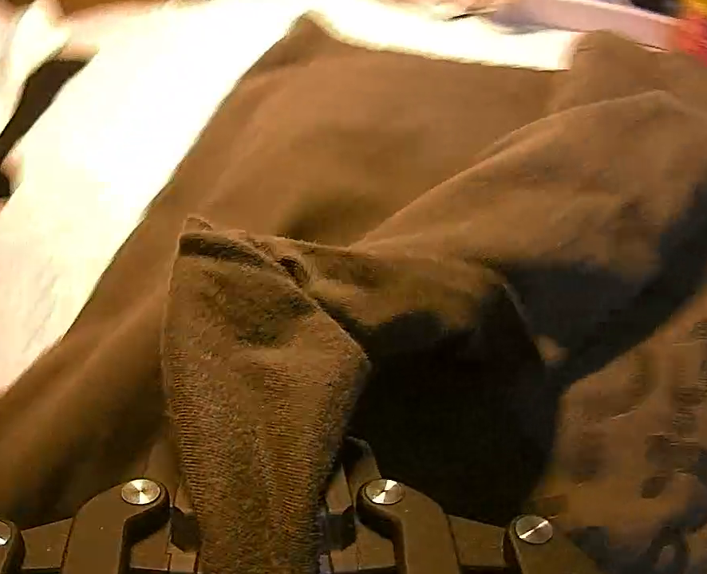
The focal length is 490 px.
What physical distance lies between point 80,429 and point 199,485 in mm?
58

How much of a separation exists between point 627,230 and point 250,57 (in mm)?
247

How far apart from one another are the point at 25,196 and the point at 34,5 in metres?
0.167

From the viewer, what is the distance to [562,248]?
12.3cm

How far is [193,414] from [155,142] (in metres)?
0.198

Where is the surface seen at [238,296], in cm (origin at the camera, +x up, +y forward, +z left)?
(-0.2, 9.5, 2.3)

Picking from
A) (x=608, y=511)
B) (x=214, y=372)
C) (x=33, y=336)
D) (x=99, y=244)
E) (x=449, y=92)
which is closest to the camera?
(x=214, y=372)

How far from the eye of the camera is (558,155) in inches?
5.31

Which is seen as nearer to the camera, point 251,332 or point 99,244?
point 251,332

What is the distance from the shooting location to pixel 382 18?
31.6 cm

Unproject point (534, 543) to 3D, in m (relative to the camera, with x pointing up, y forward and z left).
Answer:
(-0.041, 0.068, -0.031)

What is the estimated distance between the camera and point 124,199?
0.212m

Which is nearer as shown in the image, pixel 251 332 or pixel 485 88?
pixel 251 332

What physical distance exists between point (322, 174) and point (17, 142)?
7.73 inches

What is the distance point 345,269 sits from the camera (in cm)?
10.9

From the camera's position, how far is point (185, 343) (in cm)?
8.8

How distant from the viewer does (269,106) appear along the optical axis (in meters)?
0.215

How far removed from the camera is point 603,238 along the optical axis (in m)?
0.126

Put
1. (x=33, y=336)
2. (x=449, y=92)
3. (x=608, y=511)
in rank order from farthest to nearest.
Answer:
(x=449, y=92), (x=33, y=336), (x=608, y=511)

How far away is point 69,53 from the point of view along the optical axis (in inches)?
10.87

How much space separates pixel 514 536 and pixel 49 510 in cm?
11.4

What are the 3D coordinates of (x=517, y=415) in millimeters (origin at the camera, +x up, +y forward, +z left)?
(-34, 125, -45)

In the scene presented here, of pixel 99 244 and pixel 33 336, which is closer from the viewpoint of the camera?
pixel 33 336
